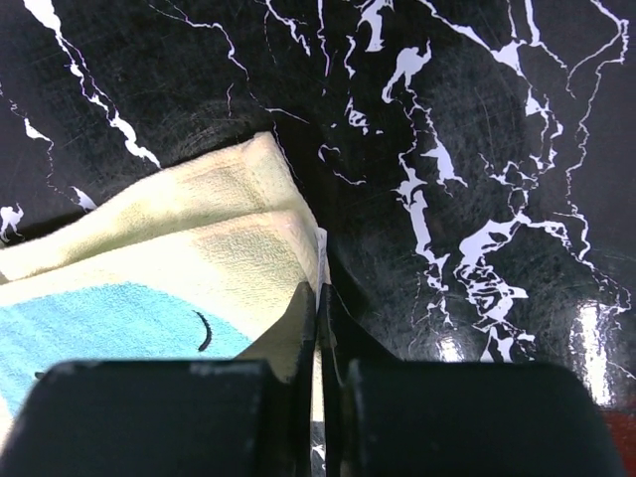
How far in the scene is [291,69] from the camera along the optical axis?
0.468 ft

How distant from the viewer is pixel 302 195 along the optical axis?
0.163 meters

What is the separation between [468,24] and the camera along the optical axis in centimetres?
13.1

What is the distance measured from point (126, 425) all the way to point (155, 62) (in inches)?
5.88

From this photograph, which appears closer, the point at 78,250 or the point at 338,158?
the point at 338,158

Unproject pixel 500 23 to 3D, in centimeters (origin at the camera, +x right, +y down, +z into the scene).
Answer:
(6.0, -7.4, 13.0)

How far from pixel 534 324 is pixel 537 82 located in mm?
107

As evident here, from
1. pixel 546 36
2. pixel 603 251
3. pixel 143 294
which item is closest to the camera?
pixel 546 36

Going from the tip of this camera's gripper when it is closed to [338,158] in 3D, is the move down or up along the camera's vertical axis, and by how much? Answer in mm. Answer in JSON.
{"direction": "up", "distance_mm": 53}

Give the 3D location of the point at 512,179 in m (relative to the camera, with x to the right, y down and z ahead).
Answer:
(0.075, -0.025, 0.153)

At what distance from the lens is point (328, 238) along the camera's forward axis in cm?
17.1

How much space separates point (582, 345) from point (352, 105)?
15.6cm

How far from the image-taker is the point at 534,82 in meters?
0.137

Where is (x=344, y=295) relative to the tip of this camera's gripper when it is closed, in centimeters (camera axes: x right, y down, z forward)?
(1.2, 0.5, 3.4)

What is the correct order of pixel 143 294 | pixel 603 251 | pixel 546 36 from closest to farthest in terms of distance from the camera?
pixel 546 36, pixel 603 251, pixel 143 294

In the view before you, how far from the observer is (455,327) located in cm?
18.6

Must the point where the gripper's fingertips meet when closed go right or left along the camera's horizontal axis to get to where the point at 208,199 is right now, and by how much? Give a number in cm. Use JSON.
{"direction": "left", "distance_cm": 4.6}

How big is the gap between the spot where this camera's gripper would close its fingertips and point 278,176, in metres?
0.049

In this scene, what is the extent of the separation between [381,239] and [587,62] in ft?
0.319

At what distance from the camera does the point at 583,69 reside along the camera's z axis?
13.4 cm

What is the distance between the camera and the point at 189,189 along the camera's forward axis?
0.164 metres

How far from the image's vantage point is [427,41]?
0.442ft

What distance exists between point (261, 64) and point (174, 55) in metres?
0.033

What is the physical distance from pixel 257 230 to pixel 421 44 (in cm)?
9.4

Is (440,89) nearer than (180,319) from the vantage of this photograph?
Yes

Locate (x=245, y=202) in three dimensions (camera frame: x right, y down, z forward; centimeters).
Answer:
(-3.2, -1.7, 16.3)

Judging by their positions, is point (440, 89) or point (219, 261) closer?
point (440, 89)
